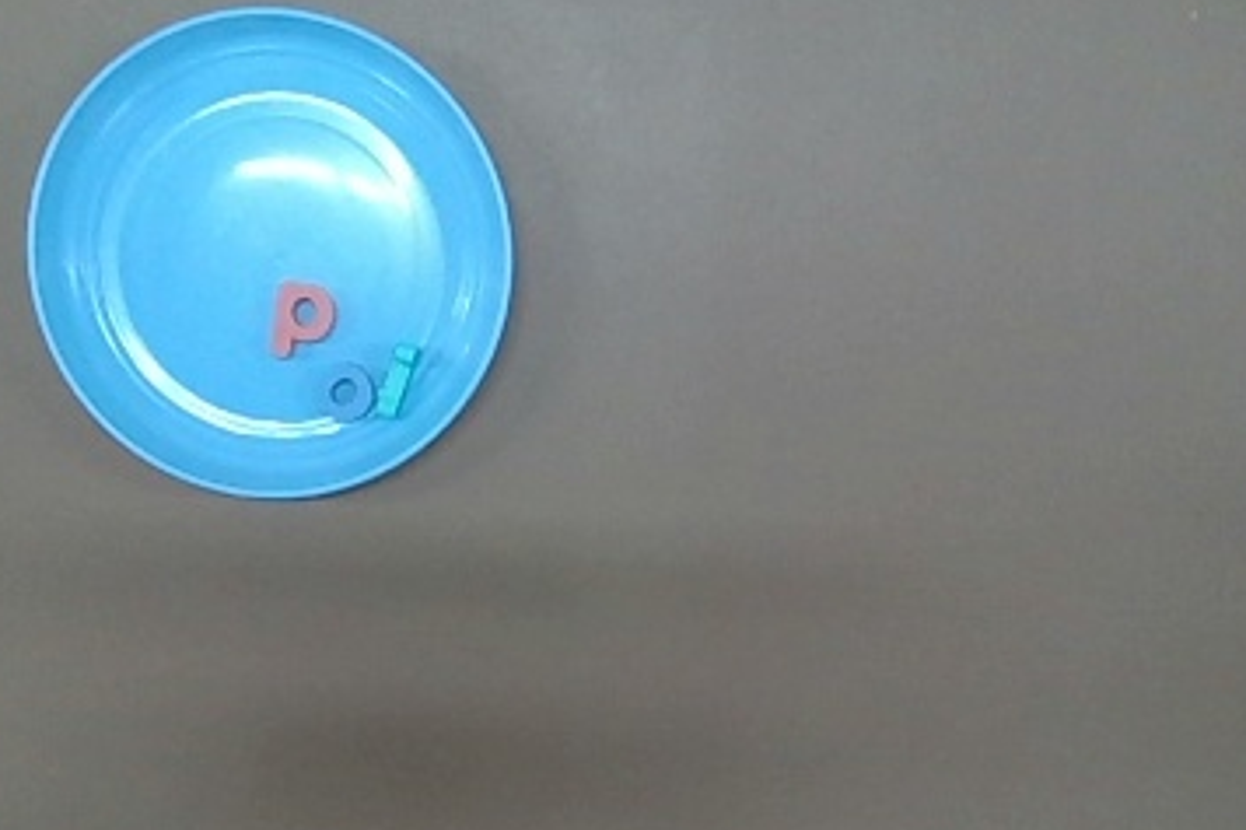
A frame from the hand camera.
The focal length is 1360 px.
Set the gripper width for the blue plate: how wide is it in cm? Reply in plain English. 20.0 cm, roughly.
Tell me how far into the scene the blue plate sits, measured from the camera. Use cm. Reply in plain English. 56.5 cm, roughly.
